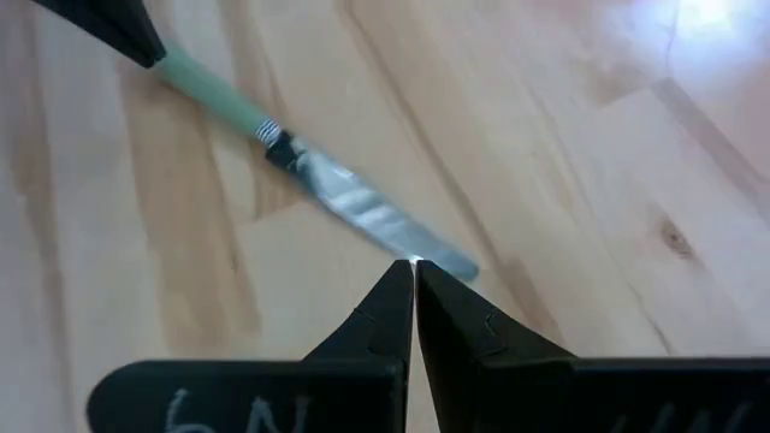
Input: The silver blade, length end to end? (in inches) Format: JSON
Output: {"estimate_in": 4.9}
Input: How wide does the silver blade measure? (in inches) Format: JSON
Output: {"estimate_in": 0.7}
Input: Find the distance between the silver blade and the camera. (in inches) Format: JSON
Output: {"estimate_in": 7.3}
